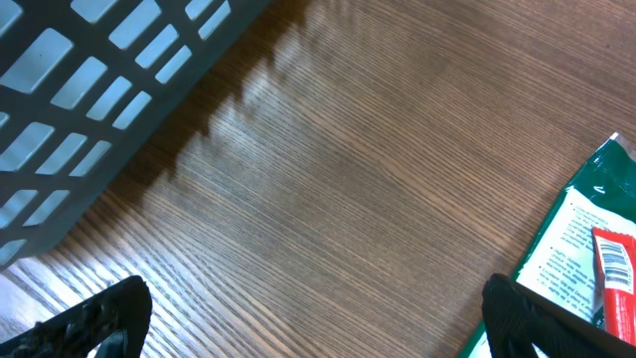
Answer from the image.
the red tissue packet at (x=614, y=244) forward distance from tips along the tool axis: 0.093 metres.
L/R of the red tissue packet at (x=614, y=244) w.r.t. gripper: Right.
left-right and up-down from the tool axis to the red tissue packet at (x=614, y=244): Right by 0.186 metres, down by 0.053 metres.
